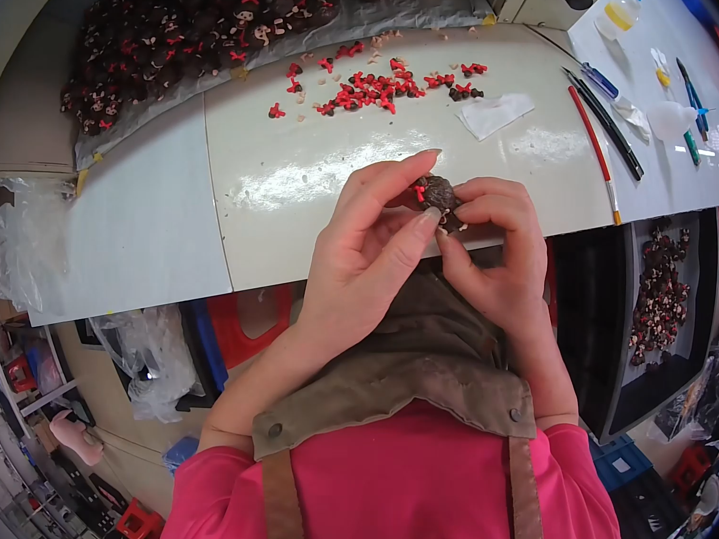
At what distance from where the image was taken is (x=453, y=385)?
8.43 inches

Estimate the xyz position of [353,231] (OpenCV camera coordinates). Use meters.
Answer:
(-0.004, -0.022, 0.169)

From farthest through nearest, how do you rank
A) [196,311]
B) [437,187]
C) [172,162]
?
[196,311]
[172,162]
[437,187]

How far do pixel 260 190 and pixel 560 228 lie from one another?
10.91 inches

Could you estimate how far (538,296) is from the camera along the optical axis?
184mm

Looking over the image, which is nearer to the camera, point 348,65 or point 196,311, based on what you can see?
point 348,65

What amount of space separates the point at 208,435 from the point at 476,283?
296 mm

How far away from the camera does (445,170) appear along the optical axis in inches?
8.86

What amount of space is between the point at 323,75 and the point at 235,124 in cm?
9.5

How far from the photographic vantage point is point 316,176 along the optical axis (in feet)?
0.772

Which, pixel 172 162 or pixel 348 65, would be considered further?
pixel 172 162

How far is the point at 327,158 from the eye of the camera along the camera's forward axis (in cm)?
23.3

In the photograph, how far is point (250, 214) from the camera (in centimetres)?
24.7

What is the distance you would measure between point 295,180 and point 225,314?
51.0 centimetres

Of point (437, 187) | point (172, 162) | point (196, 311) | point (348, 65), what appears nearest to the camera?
point (437, 187)

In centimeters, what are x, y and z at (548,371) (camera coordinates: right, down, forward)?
(19.3, 10.2, 23.8)

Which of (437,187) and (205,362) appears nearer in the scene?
(437,187)

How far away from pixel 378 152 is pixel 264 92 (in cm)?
12.6

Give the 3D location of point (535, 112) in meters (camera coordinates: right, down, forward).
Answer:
(0.163, -0.144, 0.204)

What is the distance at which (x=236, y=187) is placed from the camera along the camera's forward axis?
0.801ft

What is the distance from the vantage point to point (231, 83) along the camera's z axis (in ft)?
0.744

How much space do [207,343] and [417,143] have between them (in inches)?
21.95

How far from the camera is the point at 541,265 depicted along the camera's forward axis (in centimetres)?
16.8
